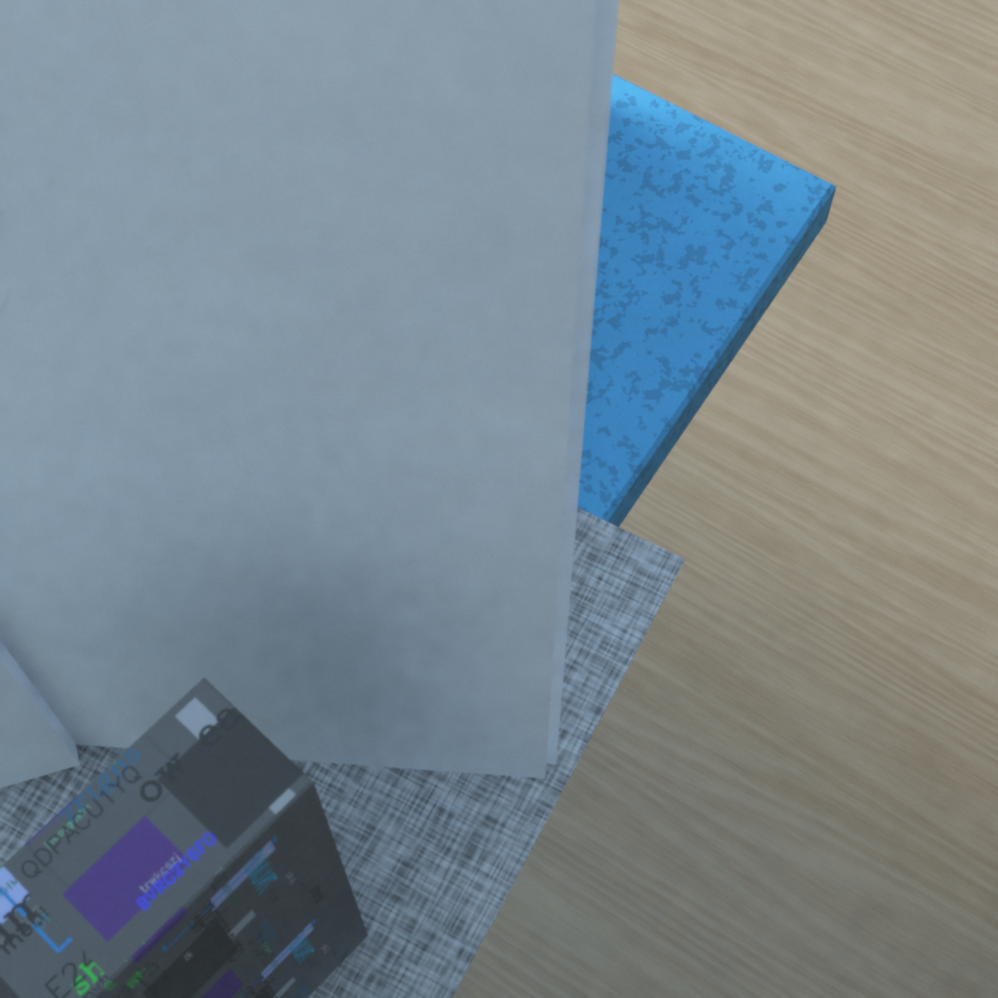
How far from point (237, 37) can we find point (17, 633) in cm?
29.1

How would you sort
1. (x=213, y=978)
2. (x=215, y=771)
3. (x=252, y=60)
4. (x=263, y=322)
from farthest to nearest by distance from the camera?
(x=213, y=978) > (x=215, y=771) > (x=263, y=322) > (x=252, y=60)

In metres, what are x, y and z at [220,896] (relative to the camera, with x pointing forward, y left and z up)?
(0.426, 0.068, -0.097)

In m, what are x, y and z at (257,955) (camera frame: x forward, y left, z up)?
(0.491, 0.068, -0.128)

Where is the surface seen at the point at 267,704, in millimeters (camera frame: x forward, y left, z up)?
(559, 74, -66)

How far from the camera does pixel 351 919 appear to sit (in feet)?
1.811

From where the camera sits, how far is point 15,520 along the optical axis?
441 mm

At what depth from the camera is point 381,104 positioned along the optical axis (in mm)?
279

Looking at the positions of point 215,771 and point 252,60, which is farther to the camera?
point 215,771

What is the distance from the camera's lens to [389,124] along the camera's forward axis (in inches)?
11.18

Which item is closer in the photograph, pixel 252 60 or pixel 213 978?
pixel 252 60

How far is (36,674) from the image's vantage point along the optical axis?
550mm

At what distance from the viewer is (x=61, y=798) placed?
1.994 ft

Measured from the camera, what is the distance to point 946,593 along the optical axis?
4.285 ft

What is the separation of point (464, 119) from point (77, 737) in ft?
1.260

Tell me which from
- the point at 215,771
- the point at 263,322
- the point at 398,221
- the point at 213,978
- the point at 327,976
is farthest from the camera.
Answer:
the point at 327,976

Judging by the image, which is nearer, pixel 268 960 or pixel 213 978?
pixel 213 978

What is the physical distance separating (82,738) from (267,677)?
10.8 cm

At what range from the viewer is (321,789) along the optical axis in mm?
609

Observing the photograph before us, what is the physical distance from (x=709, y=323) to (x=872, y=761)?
2.112 feet

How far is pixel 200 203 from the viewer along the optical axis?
0.308 m

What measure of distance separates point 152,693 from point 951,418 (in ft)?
3.098

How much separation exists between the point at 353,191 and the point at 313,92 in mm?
27
